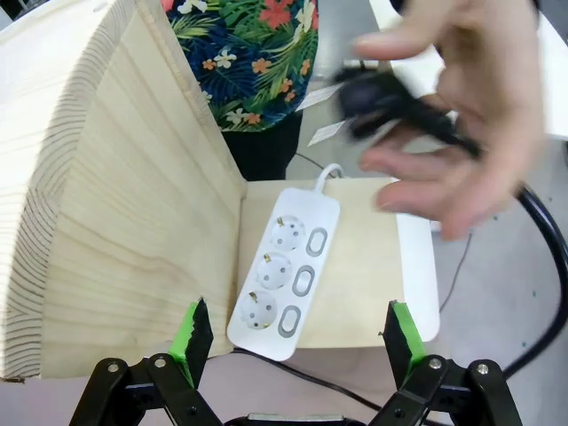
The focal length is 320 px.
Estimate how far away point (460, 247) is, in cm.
124.6
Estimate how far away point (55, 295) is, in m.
0.092
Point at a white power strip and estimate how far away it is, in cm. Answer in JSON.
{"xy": [275, 299], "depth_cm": 30.6}
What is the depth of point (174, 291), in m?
0.198
